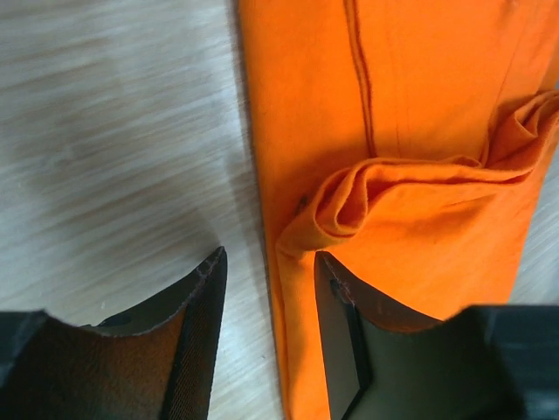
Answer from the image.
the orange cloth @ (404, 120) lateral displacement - 0.064 meters right.
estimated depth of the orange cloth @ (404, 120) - 0.165 meters.
